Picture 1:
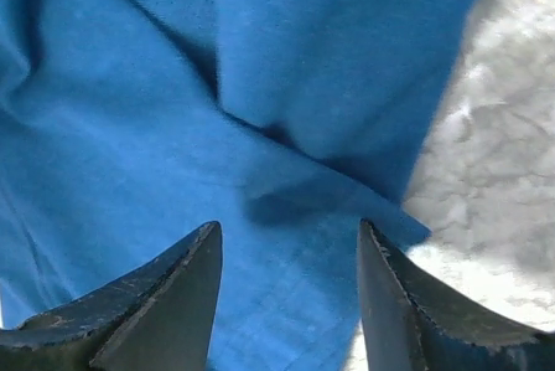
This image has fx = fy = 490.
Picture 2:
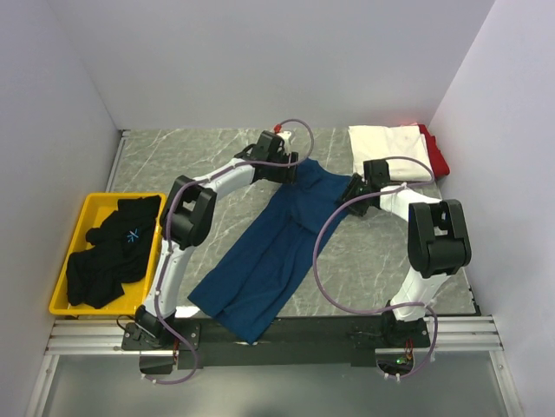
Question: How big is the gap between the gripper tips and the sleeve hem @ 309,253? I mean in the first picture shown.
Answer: 0.7 inches

